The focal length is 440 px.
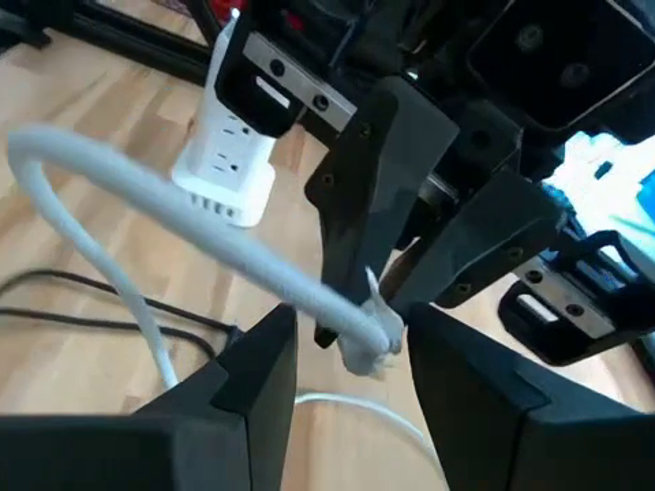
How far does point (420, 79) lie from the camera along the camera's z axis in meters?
0.157

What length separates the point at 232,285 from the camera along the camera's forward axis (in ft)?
1.115

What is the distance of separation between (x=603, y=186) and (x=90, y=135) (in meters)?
3.941

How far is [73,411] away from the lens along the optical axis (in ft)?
0.770

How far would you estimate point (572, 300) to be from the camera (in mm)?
165

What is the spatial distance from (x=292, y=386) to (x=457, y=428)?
0.033 m

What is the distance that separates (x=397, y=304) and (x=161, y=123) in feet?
1.332

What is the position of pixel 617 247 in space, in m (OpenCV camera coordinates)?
(0.099, 0.001, 0.154)

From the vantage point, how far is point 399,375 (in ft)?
1.128

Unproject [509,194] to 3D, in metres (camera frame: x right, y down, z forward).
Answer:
(0.055, -0.016, 0.136)

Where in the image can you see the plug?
[366,334]

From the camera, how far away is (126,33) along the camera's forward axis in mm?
513

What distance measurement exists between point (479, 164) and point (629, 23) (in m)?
0.054

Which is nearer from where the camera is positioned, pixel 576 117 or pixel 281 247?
pixel 576 117

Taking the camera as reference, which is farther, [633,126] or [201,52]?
[201,52]

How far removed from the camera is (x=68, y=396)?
0.239 m

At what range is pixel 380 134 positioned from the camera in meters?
0.138
